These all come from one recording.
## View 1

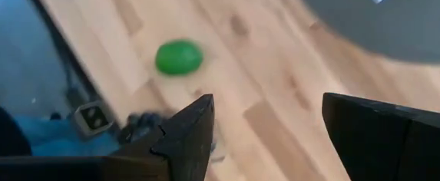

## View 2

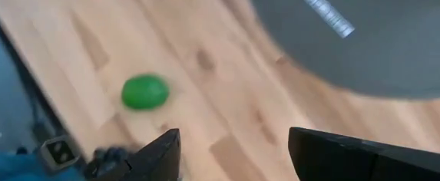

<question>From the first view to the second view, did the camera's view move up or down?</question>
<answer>up</answer>
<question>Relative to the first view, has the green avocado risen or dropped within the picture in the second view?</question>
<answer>dropped</answer>
